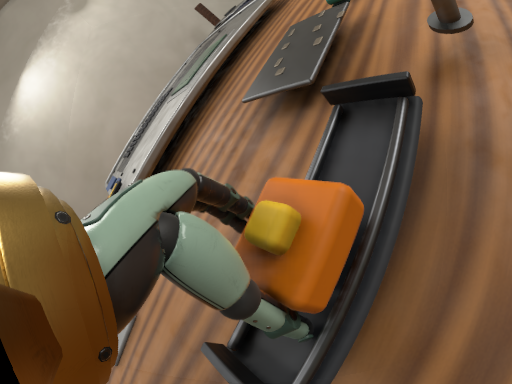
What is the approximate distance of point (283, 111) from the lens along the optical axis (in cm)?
33.6

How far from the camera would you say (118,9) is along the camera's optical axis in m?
1.294

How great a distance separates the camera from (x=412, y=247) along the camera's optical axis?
0.138 metres

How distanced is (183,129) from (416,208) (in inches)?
26.04

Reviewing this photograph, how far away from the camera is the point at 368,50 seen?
267 millimetres

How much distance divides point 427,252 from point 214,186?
142 millimetres

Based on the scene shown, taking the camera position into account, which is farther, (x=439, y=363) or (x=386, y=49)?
(x=386, y=49)

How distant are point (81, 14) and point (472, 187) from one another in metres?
2.197

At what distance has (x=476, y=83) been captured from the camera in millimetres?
139

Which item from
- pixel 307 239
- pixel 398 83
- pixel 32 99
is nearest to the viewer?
pixel 307 239

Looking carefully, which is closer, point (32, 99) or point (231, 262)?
point (231, 262)

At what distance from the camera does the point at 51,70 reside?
1.103m

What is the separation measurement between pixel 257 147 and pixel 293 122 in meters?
0.063

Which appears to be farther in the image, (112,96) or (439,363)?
(112,96)

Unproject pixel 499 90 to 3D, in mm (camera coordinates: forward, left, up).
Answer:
(119, -208, 87)

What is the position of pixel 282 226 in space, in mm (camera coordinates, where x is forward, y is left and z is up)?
(100, -11, -14)

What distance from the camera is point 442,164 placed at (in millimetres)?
145

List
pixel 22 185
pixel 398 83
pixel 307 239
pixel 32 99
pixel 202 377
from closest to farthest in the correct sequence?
pixel 22 185
pixel 307 239
pixel 398 83
pixel 202 377
pixel 32 99

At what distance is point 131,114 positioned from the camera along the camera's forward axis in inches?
60.47

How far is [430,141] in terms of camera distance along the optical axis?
0.523 ft

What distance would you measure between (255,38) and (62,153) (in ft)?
4.718

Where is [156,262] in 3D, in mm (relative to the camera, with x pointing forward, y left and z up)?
(64, 29, -20)

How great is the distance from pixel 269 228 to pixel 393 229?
6.9 cm
